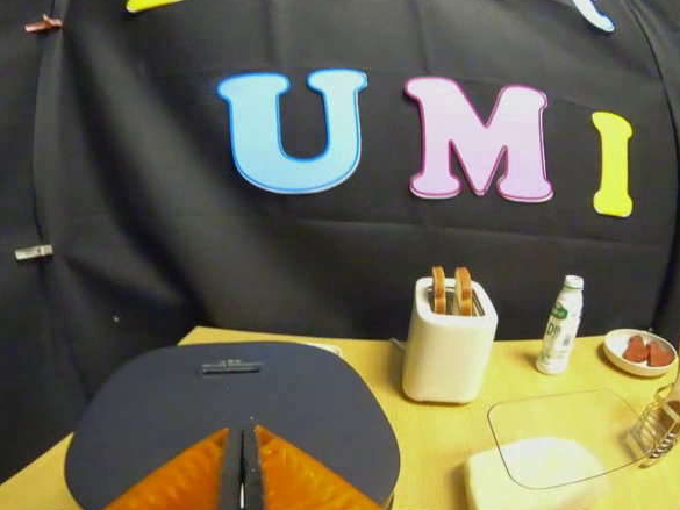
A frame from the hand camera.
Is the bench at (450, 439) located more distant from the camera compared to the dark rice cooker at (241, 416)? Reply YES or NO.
YES
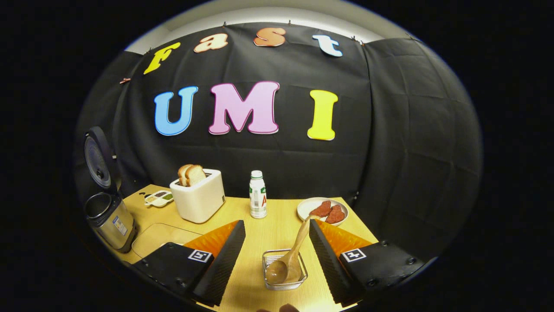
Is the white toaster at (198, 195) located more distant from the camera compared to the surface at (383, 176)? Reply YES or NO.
NO
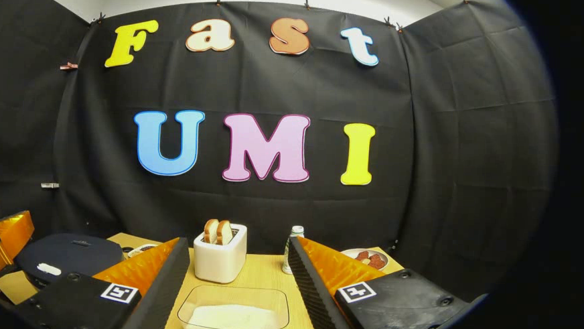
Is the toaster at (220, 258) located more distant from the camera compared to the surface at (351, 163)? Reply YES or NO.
NO
